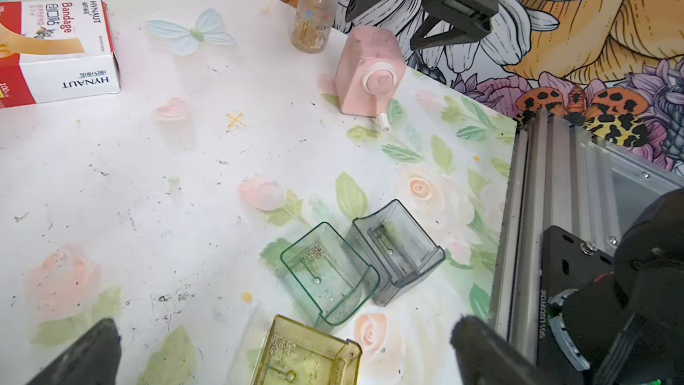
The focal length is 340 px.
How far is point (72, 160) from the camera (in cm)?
30.4
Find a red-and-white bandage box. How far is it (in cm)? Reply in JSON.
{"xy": [30, 56], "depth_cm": 31.2}
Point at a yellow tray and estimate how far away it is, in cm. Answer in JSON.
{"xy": [306, 373], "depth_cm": 23.3}
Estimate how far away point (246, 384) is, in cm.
22.4
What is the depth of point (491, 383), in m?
0.08
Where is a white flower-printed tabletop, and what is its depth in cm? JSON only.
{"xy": [131, 194], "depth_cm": 29.4}
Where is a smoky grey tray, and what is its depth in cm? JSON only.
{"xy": [396, 252], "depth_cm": 30.3}
